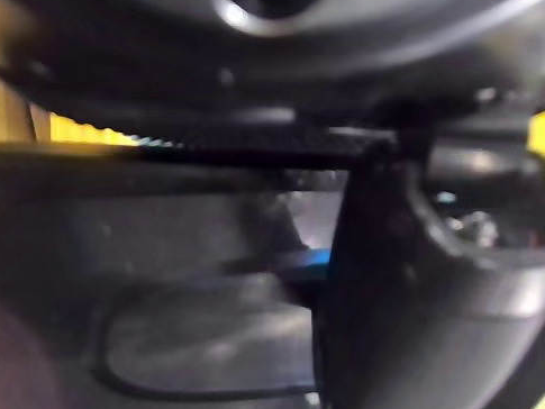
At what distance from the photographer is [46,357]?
0.077 m

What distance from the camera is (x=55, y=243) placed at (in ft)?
0.256

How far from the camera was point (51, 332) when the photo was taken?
7.7 centimetres

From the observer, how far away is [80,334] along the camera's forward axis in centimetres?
7.9

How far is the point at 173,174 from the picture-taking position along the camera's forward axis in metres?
0.078

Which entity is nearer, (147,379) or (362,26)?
(362,26)

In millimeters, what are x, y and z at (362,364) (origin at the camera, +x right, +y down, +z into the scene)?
(17, 31, 62)

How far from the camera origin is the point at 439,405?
0.197ft

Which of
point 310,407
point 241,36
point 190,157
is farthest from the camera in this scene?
point 310,407

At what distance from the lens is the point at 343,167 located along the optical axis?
0.242 ft

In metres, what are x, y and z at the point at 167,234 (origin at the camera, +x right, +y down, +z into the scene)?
(-0.025, 0.007, 0.081)

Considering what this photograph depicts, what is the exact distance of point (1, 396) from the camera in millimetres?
74

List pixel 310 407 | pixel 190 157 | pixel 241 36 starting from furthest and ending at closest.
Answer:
pixel 310 407 → pixel 190 157 → pixel 241 36

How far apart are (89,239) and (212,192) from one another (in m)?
0.031

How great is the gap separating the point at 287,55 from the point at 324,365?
0.062 metres

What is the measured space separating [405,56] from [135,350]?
86mm

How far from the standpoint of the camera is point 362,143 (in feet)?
0.201

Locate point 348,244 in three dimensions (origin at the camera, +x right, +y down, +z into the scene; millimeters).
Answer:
(14, 8, 62)

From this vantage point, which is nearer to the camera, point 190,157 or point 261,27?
point 261,27

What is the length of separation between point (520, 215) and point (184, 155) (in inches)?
2.49

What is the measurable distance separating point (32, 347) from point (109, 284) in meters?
0.022

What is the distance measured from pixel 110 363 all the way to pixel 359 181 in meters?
0.073
